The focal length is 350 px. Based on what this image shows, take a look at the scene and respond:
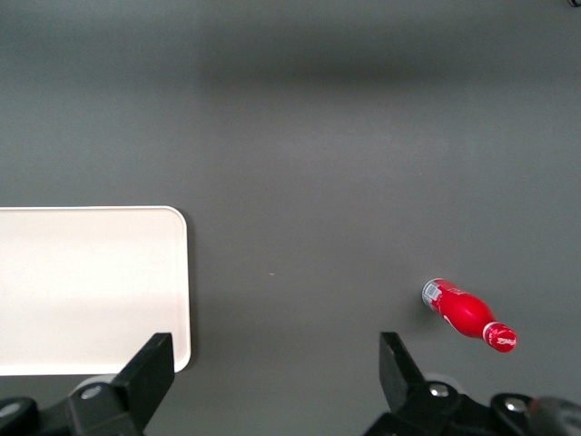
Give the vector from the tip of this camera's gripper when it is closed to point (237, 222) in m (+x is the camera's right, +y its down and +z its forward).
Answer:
(-0.081, -0.046, 0.398)

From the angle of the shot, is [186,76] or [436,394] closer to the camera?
[436,394]

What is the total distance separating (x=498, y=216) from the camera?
0.56 m

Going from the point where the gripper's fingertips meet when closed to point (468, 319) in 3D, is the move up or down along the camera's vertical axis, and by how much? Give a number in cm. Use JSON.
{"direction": "down", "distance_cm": 7.1}

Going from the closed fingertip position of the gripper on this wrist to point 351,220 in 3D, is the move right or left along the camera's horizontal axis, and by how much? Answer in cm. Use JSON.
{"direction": "right", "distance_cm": 10.0}

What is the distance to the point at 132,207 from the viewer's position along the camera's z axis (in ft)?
1.79

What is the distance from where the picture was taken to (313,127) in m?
0.55

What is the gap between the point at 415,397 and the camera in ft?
0.31

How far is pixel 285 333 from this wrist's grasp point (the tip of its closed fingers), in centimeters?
43.1

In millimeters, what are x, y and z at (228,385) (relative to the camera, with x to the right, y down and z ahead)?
(-109, 273, 568)

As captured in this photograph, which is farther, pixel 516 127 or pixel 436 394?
pixel 516 127

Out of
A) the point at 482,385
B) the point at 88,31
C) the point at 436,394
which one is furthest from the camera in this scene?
the point at 482,385

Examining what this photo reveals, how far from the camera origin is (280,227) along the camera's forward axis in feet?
1.82

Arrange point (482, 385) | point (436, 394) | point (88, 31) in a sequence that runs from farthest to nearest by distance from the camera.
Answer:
point (482, 385), point (88, 31), point (436, 394)

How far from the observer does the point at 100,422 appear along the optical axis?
0.08 m

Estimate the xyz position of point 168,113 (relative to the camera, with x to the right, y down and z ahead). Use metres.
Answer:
(-0.196, -0.162, 0.541)

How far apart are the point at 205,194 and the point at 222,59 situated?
0.21 metres

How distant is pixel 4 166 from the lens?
54.2 cm

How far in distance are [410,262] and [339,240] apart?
0.398 ft

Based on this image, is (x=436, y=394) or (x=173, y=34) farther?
(x=173, y=34)

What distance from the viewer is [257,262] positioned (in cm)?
55.7

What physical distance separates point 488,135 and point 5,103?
2.482ft

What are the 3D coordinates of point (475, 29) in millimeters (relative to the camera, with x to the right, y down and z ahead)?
(283, -296, 542)

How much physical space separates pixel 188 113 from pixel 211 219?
16.8 centimetres

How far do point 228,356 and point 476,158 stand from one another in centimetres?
50.9

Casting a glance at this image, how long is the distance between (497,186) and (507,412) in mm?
553

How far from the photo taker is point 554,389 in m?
0.58
